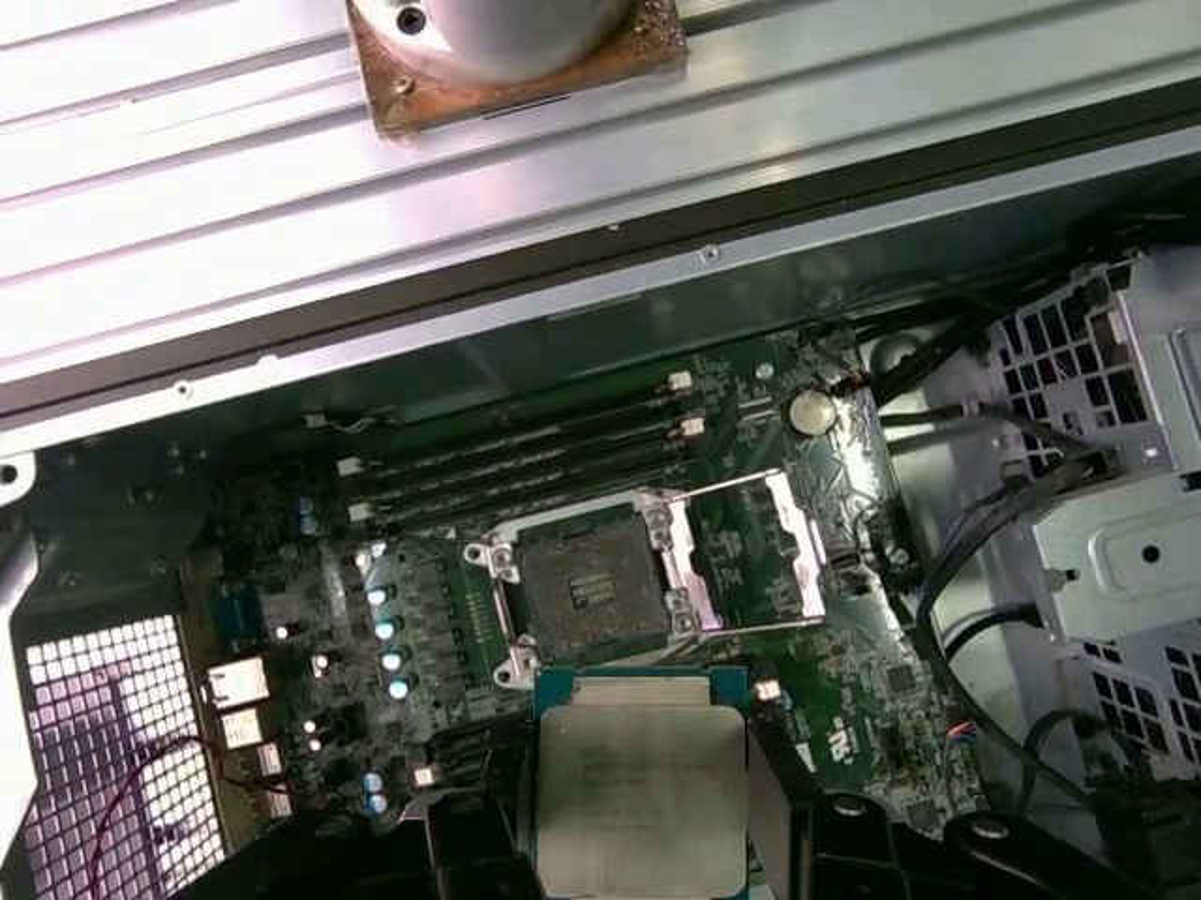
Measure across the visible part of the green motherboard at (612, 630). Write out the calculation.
True size: about 28.5 cm
Edge pixels: (263, 699), (919, 570)
Size in pixels = sqrt((919 - 263)^2 + (699 - 570)^2) = 669 px
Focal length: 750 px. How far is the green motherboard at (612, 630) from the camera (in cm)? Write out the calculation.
Depth = focal length * true size / size in pixels = 750 * 28.5 / 669 = 32.0 cm
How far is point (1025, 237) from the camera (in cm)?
28.5
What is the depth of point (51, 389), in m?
0.188
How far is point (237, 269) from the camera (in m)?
0.359
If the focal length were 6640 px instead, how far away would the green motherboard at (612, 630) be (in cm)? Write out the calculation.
Depth = focal length * true size / size in pixels = 6640 * 28.5 / 669 = 282.9 cm
